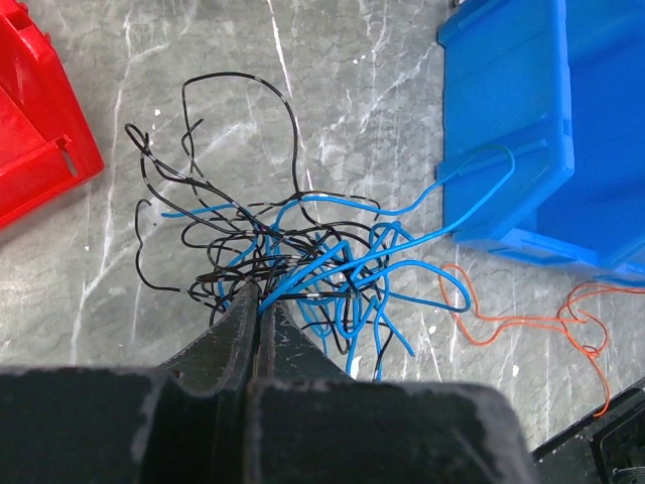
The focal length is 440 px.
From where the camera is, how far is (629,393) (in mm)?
504

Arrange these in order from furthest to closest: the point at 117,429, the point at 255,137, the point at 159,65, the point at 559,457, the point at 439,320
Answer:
the point at 559,457 > the point at 439,320 > the point at 255,137 > the point at 159,65 > the point at 117,429

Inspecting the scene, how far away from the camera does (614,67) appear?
1.368 feet

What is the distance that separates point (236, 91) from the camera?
29.7cm

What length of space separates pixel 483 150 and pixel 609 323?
29.1cm

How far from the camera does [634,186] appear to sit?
1.258ft

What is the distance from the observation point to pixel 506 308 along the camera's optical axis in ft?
1.35

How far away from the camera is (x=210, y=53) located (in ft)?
0.95

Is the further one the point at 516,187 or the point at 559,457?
the point at 559,457

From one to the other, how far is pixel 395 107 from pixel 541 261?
0.18 meters

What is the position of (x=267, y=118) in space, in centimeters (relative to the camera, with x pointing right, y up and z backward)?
(-4.0, 8.8, -30.7)

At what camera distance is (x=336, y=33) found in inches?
13.90

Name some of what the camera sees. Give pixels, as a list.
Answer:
- blue-and-black cables (291, 251)

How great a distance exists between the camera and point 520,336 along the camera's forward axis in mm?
417

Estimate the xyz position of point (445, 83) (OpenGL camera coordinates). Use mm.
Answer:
(112, 146, -412)

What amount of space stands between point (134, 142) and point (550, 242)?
32.4 centimetres

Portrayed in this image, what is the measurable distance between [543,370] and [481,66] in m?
0.28

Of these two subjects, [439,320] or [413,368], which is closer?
[413,368]
